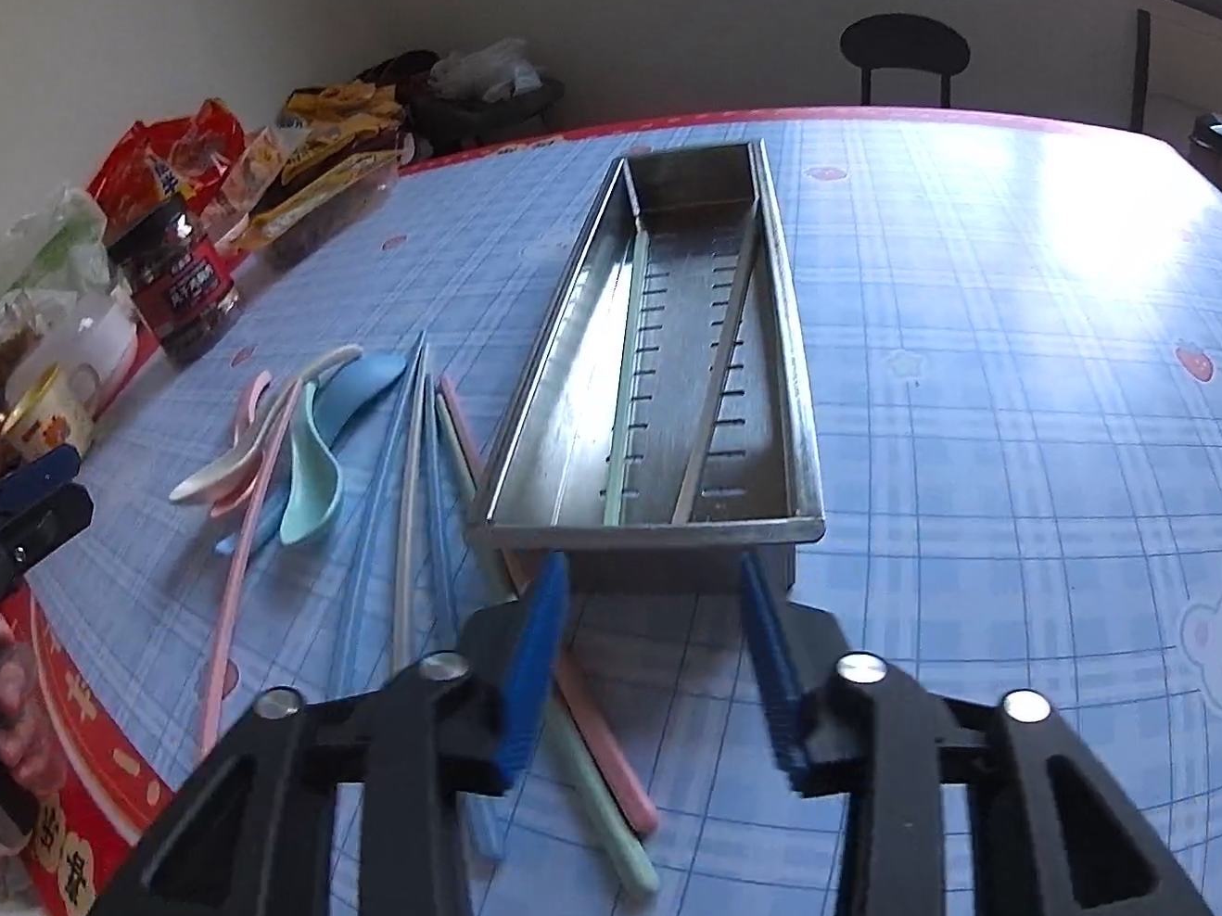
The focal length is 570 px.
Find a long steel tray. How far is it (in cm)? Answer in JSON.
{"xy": [665, 401], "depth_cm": 23.3}
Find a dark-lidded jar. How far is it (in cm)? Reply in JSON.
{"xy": [186, 297], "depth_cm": 36.9}
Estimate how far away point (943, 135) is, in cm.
39.6
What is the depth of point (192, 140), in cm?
60.3
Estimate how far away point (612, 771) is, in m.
0.129
